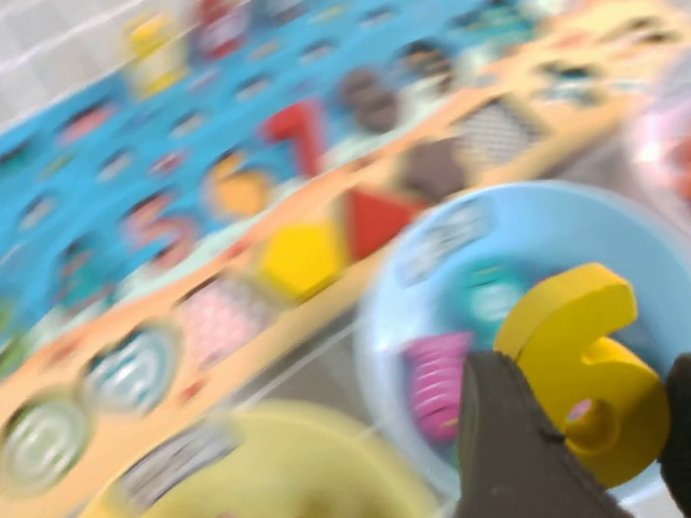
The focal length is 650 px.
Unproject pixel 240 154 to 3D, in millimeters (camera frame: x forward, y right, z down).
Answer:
(316, -52, -53)

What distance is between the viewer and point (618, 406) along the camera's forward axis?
11.3 cm

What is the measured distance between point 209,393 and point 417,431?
8.2 centimetres

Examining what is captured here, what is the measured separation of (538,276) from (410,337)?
2.25 inches

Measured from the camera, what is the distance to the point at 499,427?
0.084 m

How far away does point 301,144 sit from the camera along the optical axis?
0.316 m

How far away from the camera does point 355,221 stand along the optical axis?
29.0 centimetres

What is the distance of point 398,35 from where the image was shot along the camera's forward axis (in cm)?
34.9

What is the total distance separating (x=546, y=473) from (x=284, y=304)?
0.206 meters

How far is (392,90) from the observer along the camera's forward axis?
329 millimetres

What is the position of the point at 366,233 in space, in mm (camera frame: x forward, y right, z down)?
(286, 8, -14)

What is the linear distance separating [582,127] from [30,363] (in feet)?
0.857

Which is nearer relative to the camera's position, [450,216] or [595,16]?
[450,216]

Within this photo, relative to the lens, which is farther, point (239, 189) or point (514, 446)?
point (239, 189)

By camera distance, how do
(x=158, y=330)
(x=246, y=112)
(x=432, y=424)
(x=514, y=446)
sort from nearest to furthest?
(x=514, y=446)
(x=432, y=424)
(x=158, y=330)
(x=246, y=112)

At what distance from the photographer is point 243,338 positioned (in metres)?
0.268

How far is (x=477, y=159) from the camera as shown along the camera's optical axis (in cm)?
30.1

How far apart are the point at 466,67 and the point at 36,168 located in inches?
8.64

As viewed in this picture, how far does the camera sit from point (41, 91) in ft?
1.176

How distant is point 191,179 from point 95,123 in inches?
2.59

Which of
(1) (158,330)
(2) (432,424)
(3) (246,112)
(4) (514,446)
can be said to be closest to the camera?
(4) (514,446)

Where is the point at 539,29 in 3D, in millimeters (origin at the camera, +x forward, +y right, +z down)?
(343, 99, -122)

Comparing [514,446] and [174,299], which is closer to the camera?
[514,446]
